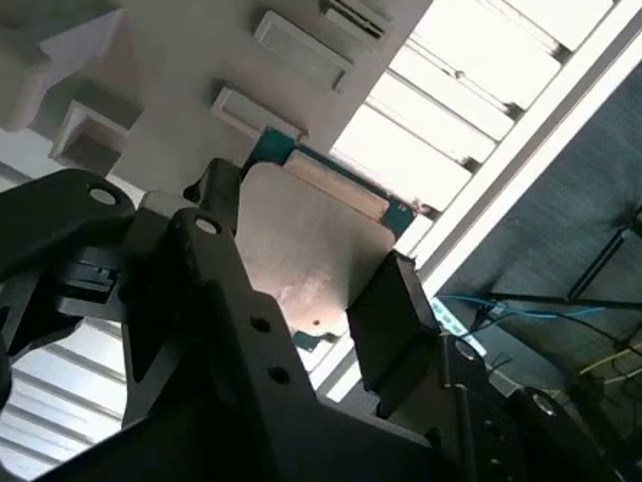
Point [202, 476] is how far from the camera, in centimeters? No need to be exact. 7 cm.
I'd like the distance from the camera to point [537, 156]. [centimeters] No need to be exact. 37 cm.
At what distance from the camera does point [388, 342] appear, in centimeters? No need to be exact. 13 cm.
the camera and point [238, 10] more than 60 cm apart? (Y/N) N.
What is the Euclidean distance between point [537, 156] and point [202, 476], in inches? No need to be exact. 14 in.
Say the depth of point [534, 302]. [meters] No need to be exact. 1.33 m.
